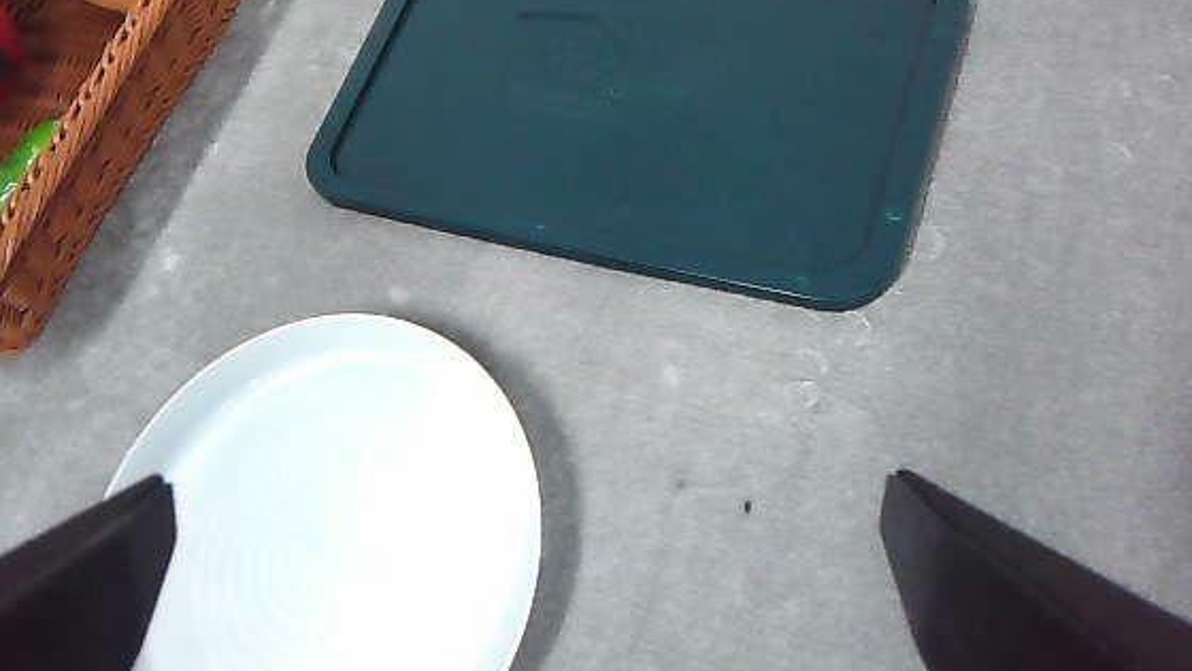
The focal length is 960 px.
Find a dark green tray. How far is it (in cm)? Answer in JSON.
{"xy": [707, 116], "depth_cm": 39.8}
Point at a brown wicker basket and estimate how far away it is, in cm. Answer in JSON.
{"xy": [111, 73], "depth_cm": 43.1}
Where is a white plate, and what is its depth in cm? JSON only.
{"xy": [333, 637], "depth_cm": 34.5}
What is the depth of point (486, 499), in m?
0.348
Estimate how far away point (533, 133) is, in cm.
42.1
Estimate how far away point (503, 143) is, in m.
0.423
